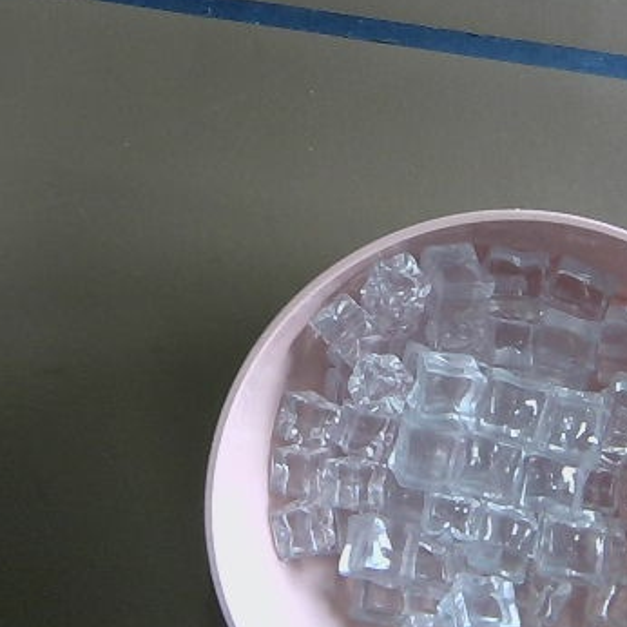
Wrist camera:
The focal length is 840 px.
Is the width of the ice near column 301, row 526 above 1 centimeter? (yes/no)
yes
How far does the camera sit from the ice near column 301, row 526?
33 centimeters from the camera.
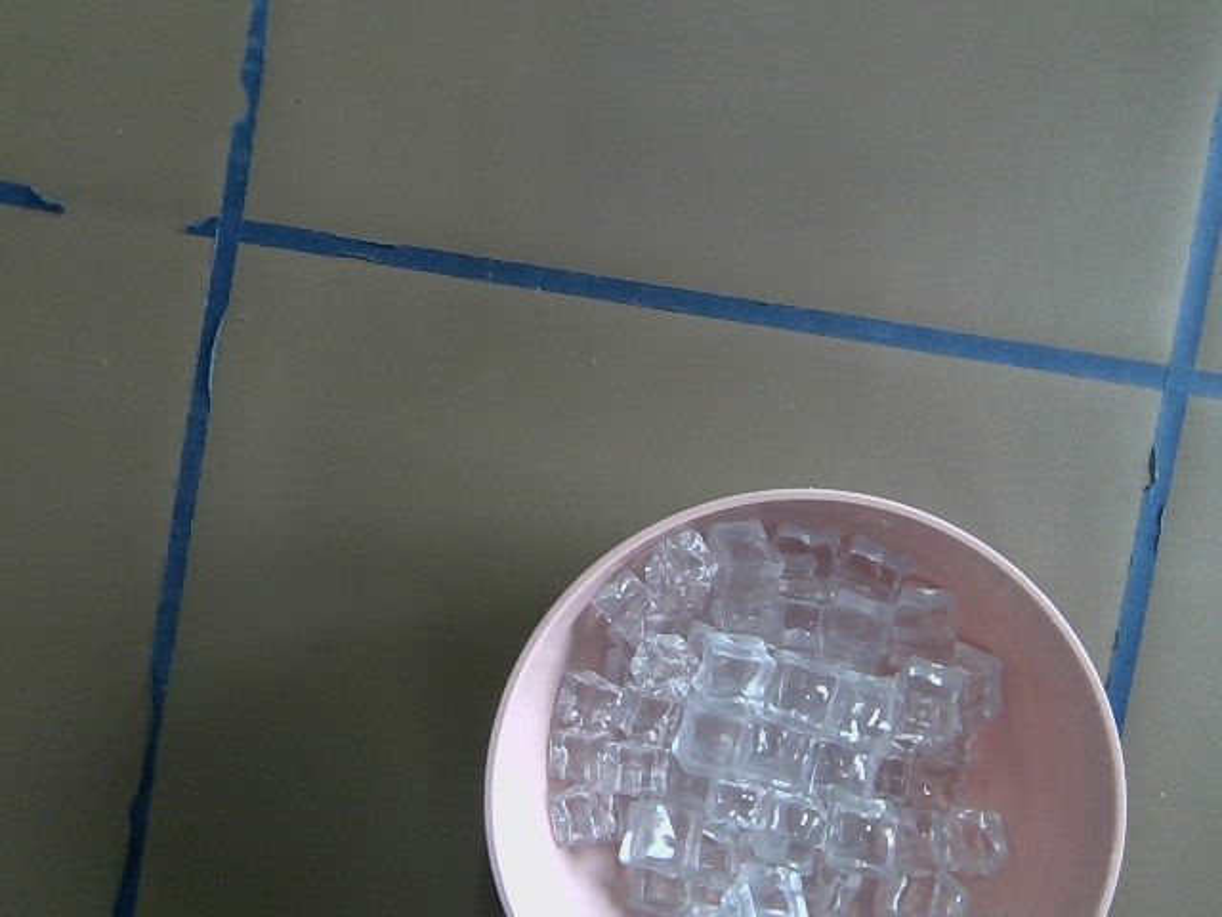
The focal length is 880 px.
How far does the camera sit from the ice near column 587, row 698?
34 centimeters from the camera.
